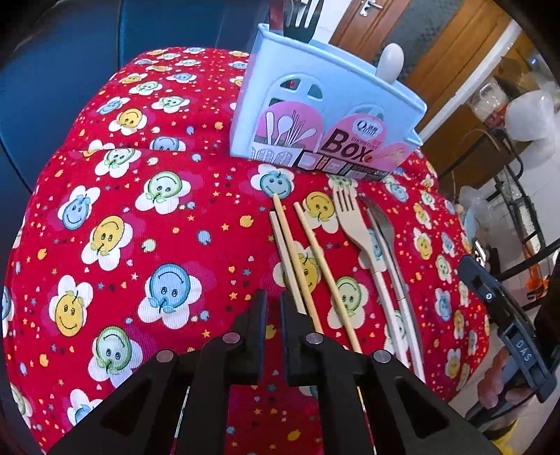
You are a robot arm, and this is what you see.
How far off is pixel (x=196, y=161) from pixel (x=204, y=211) (cm)? No need to be exact.
Answer: ~5 centimetres.
Quick check: how far is pixel (x=202, y=142) from pixel (x=279, y=89) (cm)? No need to be exact.
Answer: ~10 centimetres.
Ranking pixel (x=289, y=191) and pixel (x=204, y=211) by distance from the camera, which comes out farther?
Answer: Pixel (x=289, y=191).
pixel (x=218, y=306) or pixel (x=360, y=123) nearer to camera
Answer: Pixel (x=218, y=306).
Guess how far pixel (x=279, y=89) is from the lens. Answer in cm. No need to be exact.
Answer: ~12 centimetres.
